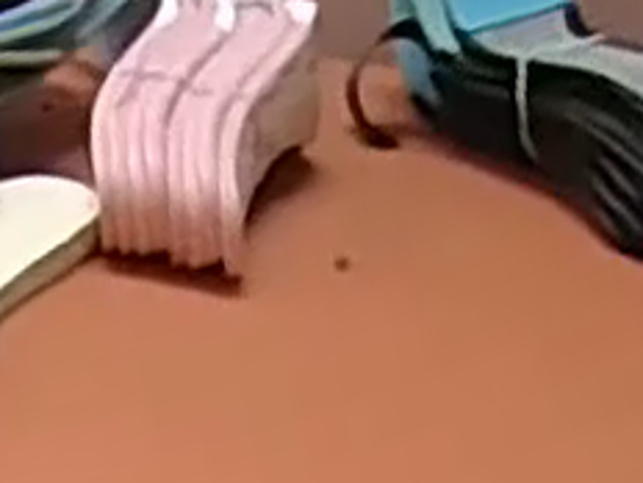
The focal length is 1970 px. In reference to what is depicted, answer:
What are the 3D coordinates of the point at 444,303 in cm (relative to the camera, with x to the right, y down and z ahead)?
(4.5, 2.3, 73.7)

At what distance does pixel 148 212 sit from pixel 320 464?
20.2cm

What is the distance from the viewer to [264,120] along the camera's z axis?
2.853 feet

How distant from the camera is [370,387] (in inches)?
26.38

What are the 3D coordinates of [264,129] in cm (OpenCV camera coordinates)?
(-2.5, -4.9, 87.3)

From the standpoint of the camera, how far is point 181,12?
90.7 cm

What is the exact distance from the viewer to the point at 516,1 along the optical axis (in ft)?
3.223

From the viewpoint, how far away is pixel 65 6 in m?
0.890

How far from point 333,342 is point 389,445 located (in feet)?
0.233

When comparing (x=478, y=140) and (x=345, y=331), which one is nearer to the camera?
(x=345, y=331)

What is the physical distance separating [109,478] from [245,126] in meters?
0.247

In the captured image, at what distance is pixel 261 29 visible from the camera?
0.902 meters

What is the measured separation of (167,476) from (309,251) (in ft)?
0.783

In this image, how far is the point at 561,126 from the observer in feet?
3.022

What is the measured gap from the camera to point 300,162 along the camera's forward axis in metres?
0.941

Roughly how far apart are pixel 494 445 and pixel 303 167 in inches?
11.98

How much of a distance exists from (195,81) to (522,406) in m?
0.255

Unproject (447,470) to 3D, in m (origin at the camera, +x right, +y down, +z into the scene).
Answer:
(0.041, 0.074, 0.638)

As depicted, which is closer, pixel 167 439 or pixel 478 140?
pixel 167 439

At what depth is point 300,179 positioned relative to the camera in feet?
3.071
